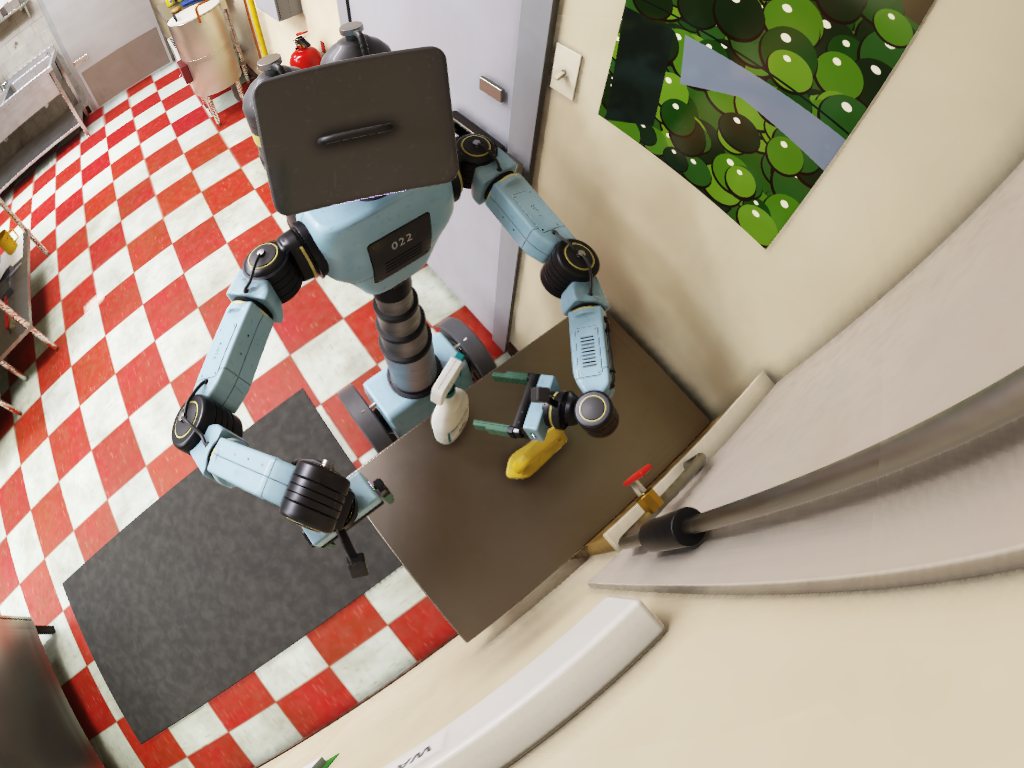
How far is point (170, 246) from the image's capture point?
222.0 cm

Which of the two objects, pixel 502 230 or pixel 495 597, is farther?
pixel 502 230

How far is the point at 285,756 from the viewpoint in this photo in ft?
3.72

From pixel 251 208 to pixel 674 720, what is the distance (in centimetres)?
295.6

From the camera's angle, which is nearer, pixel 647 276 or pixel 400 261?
pixel 400 261

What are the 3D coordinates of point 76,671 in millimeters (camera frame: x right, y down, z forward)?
(-2118, 1398, 1267)

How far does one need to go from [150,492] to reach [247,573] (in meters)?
0.65

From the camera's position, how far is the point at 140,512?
164.3 centimetres

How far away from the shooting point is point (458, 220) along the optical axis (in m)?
1.66

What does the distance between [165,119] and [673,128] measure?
416.1 cm

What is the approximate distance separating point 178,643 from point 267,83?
209.3 cm

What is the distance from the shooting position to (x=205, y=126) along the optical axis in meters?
2.68

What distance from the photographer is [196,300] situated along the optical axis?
2.09 meters

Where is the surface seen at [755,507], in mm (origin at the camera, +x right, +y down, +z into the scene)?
(176, 89, 301)

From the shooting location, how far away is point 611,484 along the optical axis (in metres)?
1.06

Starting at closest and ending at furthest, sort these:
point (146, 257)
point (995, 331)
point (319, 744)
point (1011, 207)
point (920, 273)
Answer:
point (995, 331) < point (1011, 207) < point (920, 273) < point (319, 744) < point (146, 257)

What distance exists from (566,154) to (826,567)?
1022 millimetres

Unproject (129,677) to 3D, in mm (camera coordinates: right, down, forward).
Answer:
(-1721, 1321, 1323)

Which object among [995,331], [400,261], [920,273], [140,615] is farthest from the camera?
[140,615]

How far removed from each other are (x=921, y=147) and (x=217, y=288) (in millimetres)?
2723

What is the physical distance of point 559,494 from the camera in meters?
1.04

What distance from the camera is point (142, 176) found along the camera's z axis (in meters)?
2.46

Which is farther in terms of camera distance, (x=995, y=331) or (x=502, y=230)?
(x=502, y=230)
